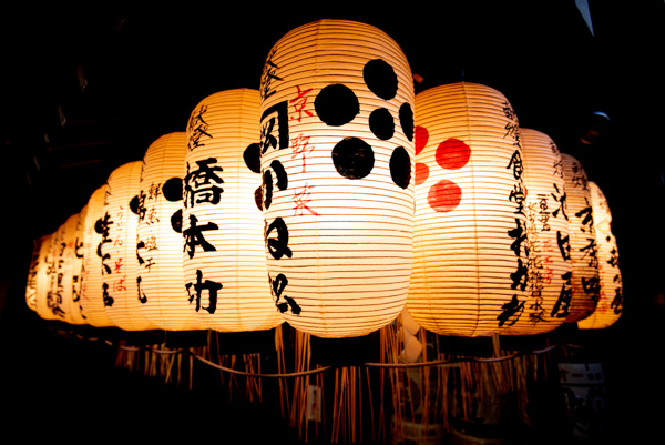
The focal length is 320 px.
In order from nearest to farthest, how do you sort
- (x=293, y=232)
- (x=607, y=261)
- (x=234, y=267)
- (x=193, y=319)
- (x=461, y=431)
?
1. (x=293, y=232)
2. (x=234, y=267)
3. (x=193, y=319)
4. (x=607, y=261)
5. (x=461, y=431)

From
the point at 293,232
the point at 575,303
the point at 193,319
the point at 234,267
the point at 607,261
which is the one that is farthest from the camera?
the point at 607,261

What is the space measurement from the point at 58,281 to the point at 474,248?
5422 mm

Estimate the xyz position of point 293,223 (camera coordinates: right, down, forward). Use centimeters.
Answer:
(-14, 0, 117)

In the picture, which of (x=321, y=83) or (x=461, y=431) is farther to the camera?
(x=461, y=431)

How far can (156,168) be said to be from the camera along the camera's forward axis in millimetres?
2070

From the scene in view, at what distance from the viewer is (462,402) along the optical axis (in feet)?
13.0

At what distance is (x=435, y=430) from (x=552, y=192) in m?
3.09

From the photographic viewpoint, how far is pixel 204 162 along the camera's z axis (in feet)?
5.31

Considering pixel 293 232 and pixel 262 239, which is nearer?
pixel 293 232

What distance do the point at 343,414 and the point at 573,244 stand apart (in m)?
2.18

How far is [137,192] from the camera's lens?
2.41 m

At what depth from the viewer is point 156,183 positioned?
2035 mm

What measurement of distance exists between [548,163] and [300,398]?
2660mm

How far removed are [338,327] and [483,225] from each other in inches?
31.4

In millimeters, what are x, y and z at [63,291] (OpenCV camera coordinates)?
(-3528, 902, 4238)

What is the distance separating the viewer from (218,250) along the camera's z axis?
1510 mm

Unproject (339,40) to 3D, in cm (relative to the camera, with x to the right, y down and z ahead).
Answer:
(3, -74, 131)

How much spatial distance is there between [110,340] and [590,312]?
4.37m

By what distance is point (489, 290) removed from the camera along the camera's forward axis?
1.42 metres

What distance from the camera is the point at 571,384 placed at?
4008mm

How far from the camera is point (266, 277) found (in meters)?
1.55
